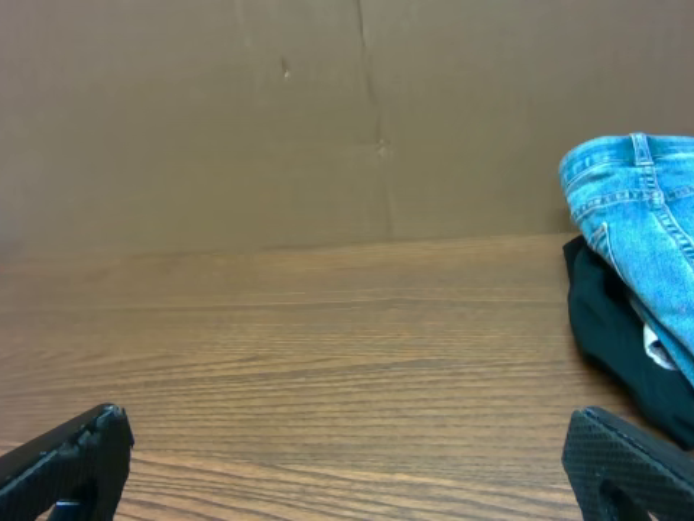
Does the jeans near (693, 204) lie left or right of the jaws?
right

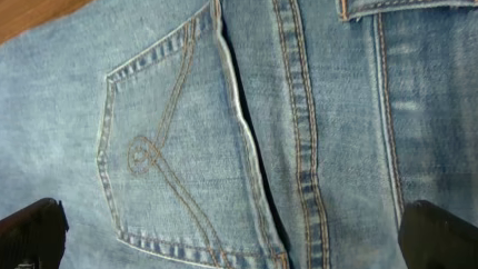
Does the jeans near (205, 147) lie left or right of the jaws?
left

